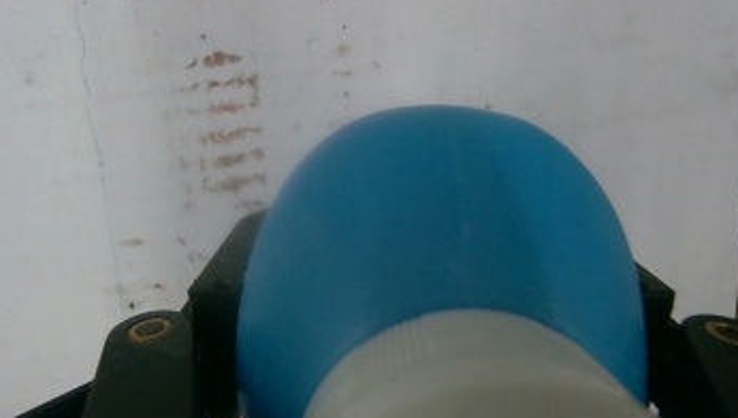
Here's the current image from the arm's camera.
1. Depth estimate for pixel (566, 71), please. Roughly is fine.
20 cm
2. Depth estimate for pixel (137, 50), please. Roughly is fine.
19 cm
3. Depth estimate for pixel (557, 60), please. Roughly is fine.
20 cm
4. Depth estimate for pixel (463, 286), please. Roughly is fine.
7 cm
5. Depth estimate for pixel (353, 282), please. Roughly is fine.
7 cm
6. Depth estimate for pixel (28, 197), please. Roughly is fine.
20 cm
